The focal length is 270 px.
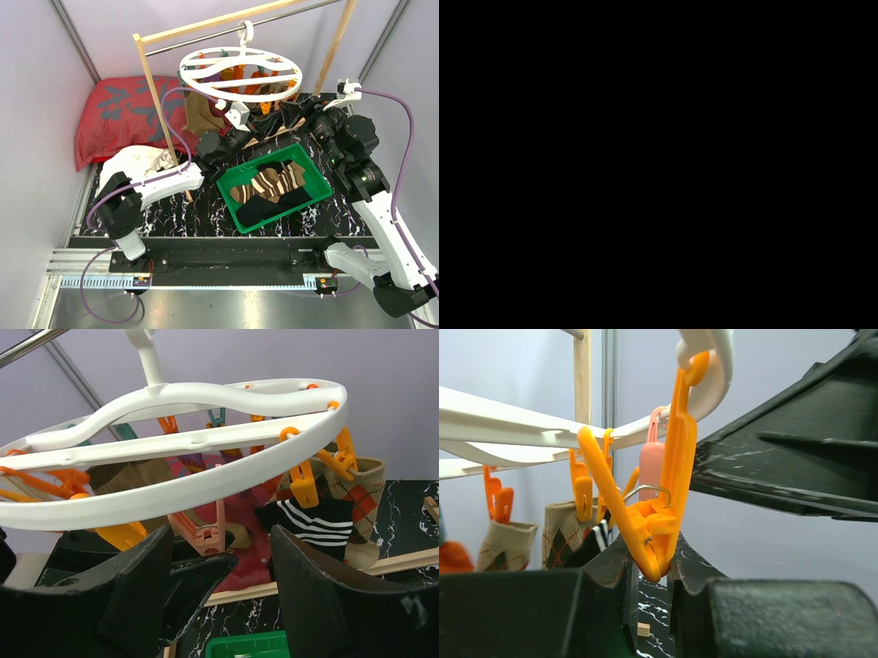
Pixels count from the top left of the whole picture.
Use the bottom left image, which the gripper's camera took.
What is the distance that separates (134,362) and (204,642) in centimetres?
69.1

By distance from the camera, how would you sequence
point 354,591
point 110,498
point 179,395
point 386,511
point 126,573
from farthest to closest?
point 386,511, point 179,395, point 110,498, point 126,573, point 354,591

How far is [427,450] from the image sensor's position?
0.573 m

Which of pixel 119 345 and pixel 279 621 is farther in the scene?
pixel 119 345

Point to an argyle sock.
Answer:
(360, 493)

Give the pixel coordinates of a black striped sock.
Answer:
[319, 524]

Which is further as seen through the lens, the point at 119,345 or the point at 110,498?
the point at 119,345

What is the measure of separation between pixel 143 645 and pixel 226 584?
1.554 ft

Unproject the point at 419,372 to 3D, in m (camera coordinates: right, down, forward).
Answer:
(0.350, -0.221, 0.473)

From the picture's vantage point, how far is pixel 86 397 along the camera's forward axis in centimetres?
83.0

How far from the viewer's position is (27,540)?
72.7 centimetres

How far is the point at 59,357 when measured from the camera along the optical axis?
75.3cm

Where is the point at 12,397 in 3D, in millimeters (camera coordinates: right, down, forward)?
(-538, -255, 682)

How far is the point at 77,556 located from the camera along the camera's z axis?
179mm

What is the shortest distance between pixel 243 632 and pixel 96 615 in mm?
545

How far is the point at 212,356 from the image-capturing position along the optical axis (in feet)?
1.955

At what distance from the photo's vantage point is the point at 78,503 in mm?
122

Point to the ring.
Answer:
[205, 435]

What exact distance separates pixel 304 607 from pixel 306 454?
0.081m

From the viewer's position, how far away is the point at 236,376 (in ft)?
1.995
